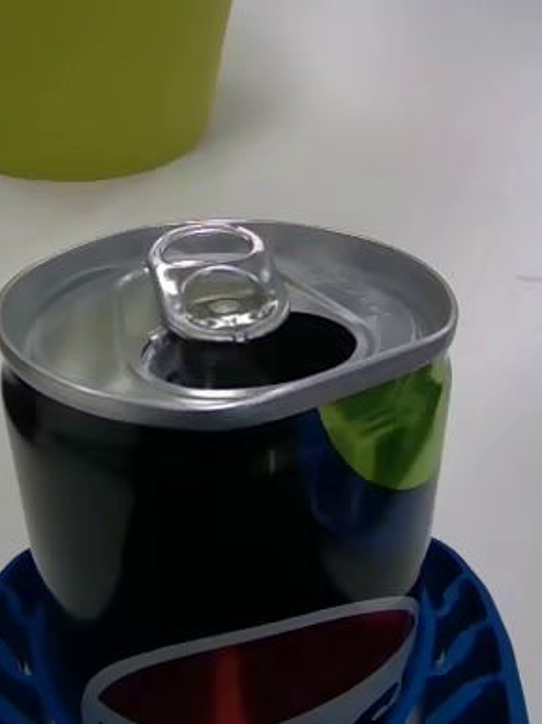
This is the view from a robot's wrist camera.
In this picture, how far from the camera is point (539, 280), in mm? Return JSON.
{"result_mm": 333}
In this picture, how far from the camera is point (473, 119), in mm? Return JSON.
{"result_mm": 452}
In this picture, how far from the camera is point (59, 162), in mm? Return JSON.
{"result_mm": 327}
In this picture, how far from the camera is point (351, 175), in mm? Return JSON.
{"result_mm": 378}
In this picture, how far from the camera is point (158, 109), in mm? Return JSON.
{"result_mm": 331}
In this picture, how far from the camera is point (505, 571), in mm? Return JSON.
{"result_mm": 222}
